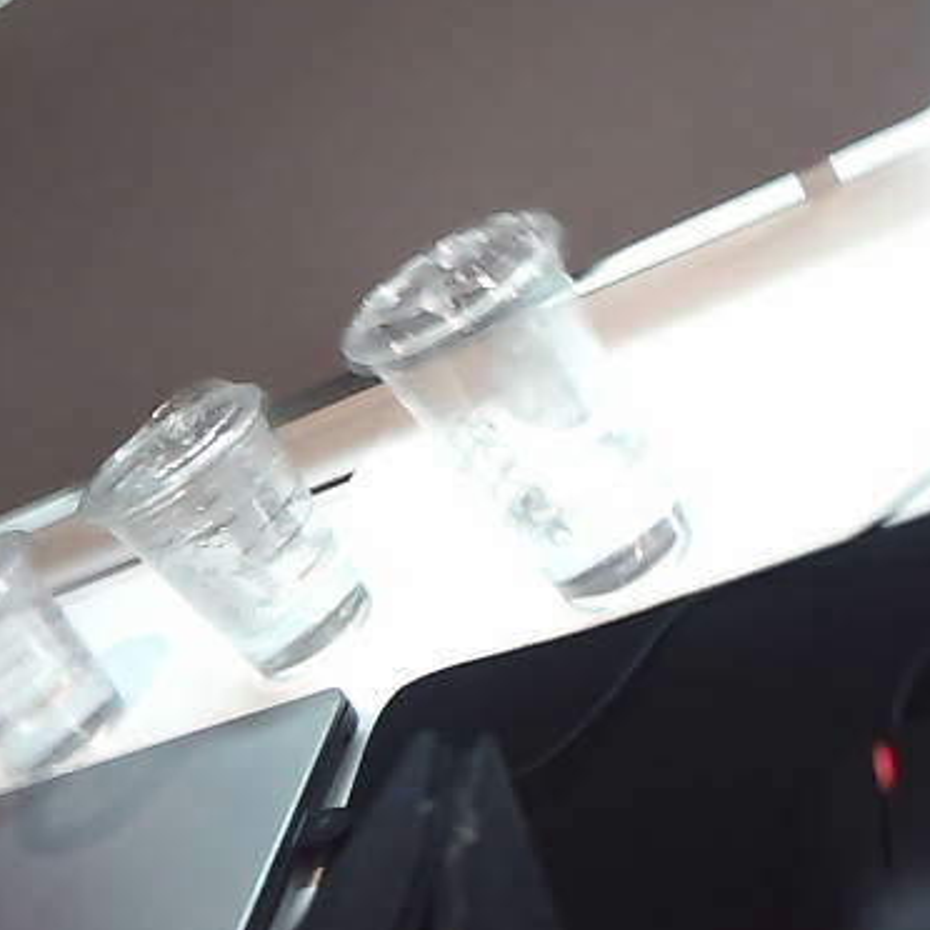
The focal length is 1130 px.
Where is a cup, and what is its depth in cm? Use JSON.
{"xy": [478, 333], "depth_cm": 39.5}
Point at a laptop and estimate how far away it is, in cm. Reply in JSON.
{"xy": [161, 846], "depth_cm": 44.1}
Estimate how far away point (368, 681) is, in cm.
50.5
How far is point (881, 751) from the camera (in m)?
0.306
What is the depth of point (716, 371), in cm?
58.1
